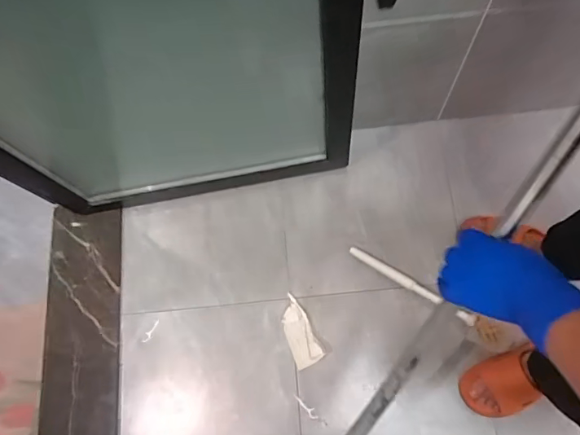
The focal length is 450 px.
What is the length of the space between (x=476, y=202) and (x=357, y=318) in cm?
39.9

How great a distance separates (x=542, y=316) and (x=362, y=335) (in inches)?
25.36

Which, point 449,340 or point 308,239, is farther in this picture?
point 308,239

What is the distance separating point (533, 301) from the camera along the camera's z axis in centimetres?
39.2

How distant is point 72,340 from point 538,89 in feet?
3.855

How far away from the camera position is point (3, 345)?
1.169 m

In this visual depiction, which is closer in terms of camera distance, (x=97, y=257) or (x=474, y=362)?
(x=474, y=362)

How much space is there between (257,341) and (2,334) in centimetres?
66.9

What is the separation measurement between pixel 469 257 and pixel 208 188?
73.2 cm

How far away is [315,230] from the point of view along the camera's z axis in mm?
1062

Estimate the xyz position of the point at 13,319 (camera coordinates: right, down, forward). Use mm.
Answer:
(-697, 258, 1180)

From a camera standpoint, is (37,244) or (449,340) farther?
(37,244)

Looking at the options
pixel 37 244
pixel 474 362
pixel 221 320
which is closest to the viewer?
pixel 474 362

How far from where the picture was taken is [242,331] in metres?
1.022

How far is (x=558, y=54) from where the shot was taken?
2.884ft

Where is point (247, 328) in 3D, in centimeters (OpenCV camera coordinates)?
(-9.5, 24.9, 102.3)

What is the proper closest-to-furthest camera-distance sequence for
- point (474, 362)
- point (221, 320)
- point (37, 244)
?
point (474, 362), point (221, 320), point (37, 244)

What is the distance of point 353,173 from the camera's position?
1.091 meters

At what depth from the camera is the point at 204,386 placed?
99.6 cm

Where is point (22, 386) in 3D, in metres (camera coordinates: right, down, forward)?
(-0.650, 0.411, 1.136)

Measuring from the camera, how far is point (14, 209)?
122.2 cm

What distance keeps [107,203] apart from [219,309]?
13.91 inches

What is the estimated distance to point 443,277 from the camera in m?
0.472
